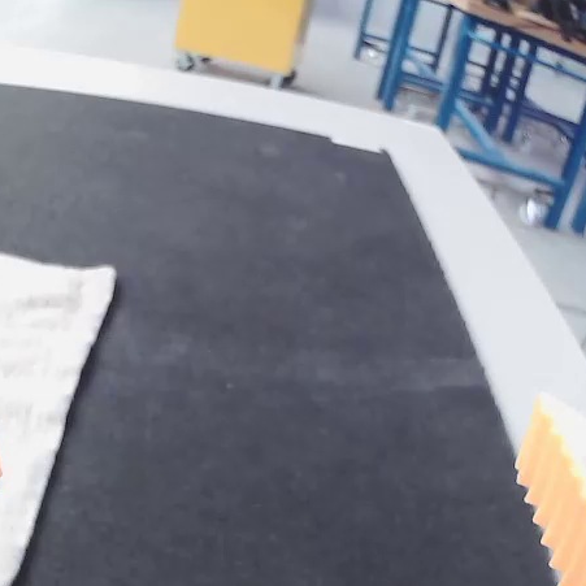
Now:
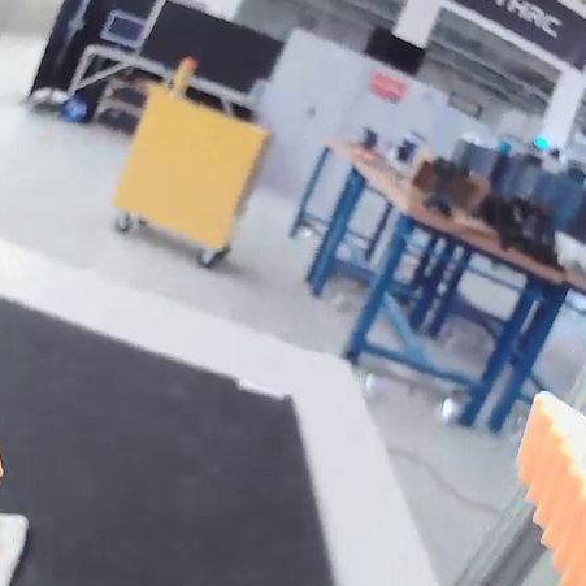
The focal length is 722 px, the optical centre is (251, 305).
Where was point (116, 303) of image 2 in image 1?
[189, 86]
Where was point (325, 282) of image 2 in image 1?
[395, 96]
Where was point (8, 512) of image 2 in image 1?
[91, 265]
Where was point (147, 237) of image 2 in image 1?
[212, 72]
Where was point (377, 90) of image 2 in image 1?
out of view
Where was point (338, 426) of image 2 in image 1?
[439, 176]
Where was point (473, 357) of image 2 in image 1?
[551, 158]
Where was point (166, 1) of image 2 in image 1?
out of view
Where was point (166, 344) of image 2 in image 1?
[248, 114]
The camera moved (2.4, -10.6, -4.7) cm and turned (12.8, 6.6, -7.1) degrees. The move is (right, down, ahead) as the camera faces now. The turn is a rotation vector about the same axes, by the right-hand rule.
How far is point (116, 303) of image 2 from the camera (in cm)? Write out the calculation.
Same point in image 1: (189, 86)
Lens distortion: too large to triangulate
Depth by eye ≈ 108.1 cm
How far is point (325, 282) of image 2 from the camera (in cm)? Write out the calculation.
Same point in image 1: (395, 96)
Lens distortion: too large to triangulate
Depth by eye ≈ 470.0 cm
